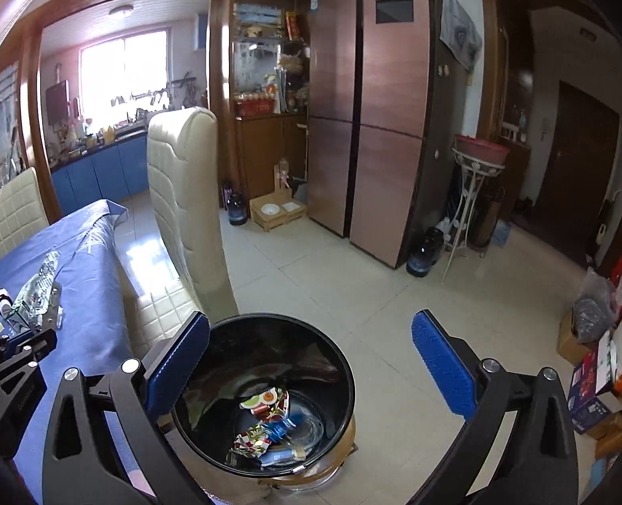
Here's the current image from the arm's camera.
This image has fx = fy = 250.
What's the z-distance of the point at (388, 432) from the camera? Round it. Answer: About 2 feet from the camera.
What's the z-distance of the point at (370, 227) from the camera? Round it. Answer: About 5 feet from the camera.
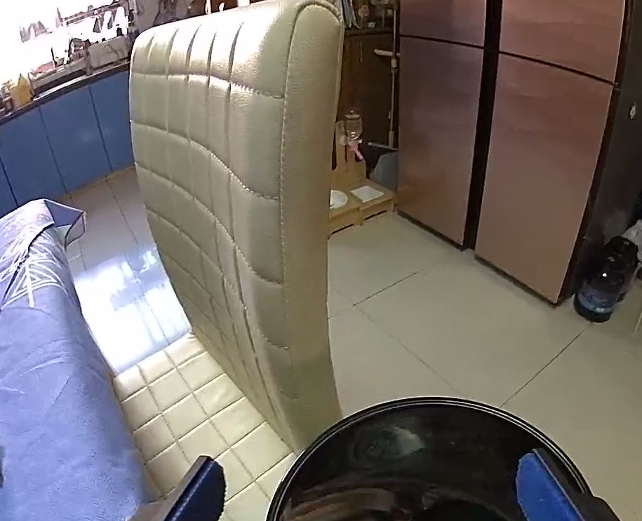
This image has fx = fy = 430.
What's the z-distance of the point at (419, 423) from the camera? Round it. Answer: About 1 foot from the camera.
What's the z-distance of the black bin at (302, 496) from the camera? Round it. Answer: About 1 foot from the camera.
